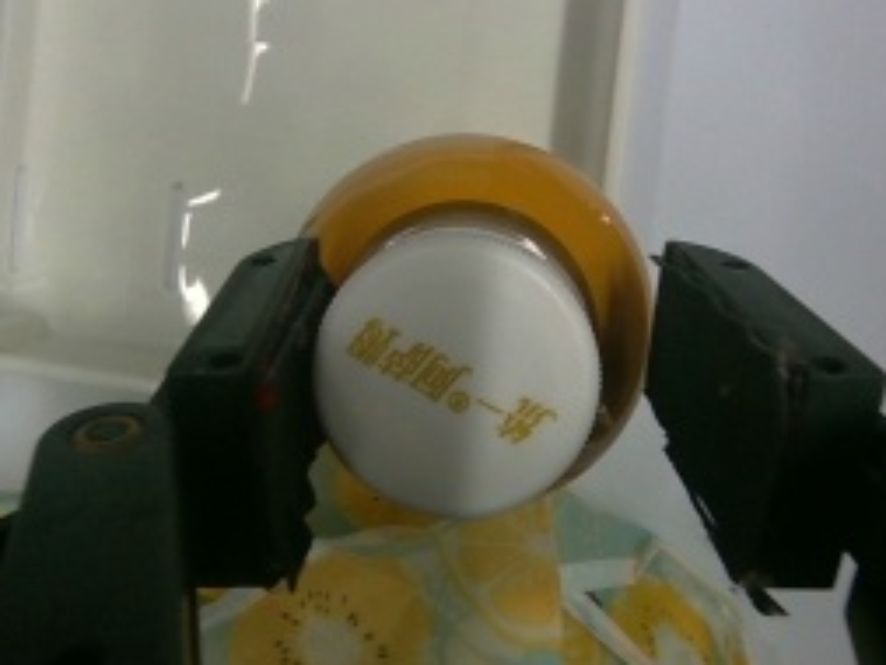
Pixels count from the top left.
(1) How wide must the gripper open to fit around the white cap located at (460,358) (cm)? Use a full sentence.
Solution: A gripper closing on the white cap located at (460,358) needs an opening of about 3.2 cm.
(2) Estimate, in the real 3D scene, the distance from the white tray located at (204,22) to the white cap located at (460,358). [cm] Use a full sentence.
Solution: The white cap located at (460,358) lies at a distance from the white tray located at (204,22) of about 19.7 cm.
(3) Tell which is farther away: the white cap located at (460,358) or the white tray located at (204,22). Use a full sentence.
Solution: Depth comparison of the white cap located at (460,358) and the white tray located at (204,22): the farther is the white tray.
